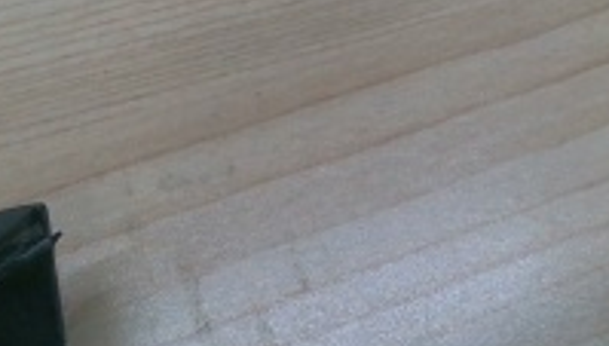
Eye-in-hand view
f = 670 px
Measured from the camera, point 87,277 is 10 cm away.
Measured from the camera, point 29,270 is 8 cm away.
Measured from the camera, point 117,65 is 12 cm away.
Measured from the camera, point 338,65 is 12 cm away.
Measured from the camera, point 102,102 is 12 cm away.
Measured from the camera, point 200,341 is 10 cm away.
